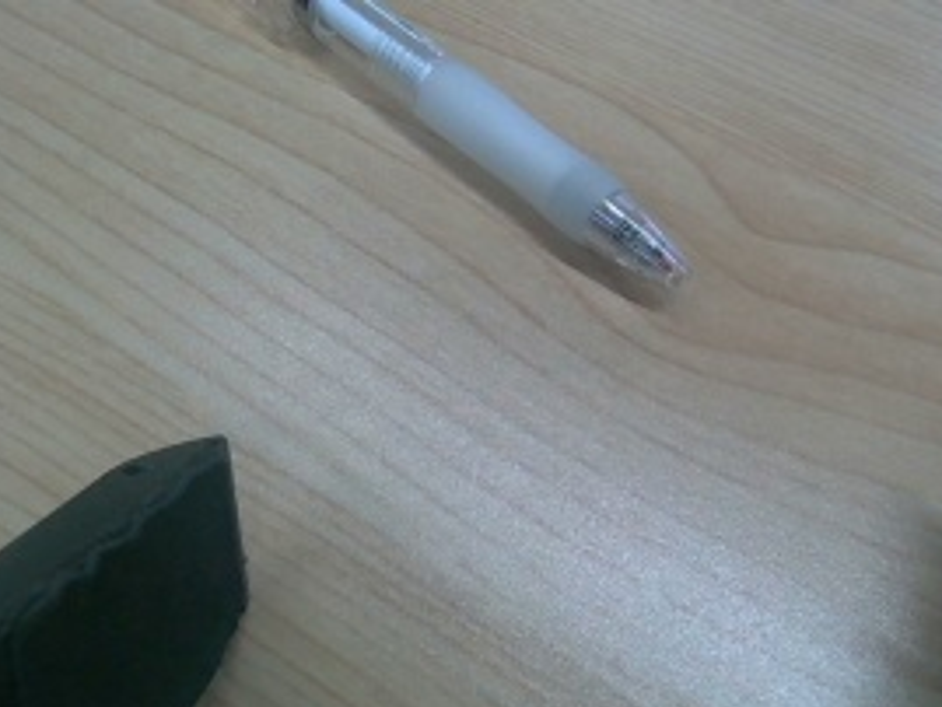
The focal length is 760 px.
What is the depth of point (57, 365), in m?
0.114
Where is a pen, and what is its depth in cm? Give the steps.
Position in the image: (460, 106)
Opposite edges: (474, 159), (516, 107)
Apparent span = sqrt((516 - 474)^2 + (159 - 107)^2) = 67 px
Physical span ≈ 1.1 cm
Distance from the camera = focal length * physical span / apparent span = 760 * 1.1 / 67 = 12.5 cm
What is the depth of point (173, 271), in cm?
12.1
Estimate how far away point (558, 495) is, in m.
0.105
